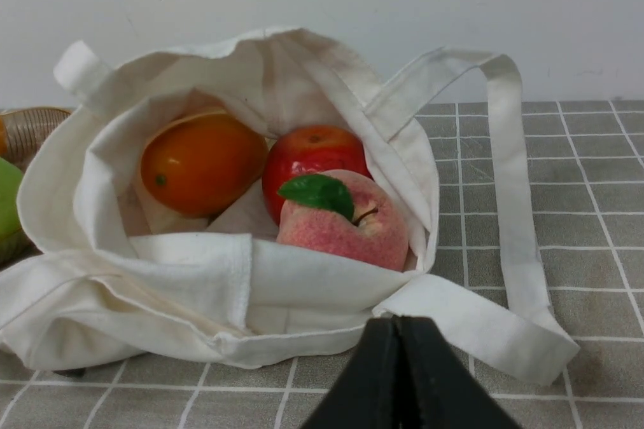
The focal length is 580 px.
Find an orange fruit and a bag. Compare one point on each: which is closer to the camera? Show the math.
Orange fruit: at (202, 163), depth ≈ 32.7 cm
Bag: at (216, 283), depth ≈ 24.7 cm
Depths: 24.7 < 32.7
Closer to the camera: bag
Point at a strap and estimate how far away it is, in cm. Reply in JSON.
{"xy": [470, 327], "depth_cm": 23.8}
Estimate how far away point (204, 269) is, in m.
0.24
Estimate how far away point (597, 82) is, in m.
0.51
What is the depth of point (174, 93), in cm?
31.0
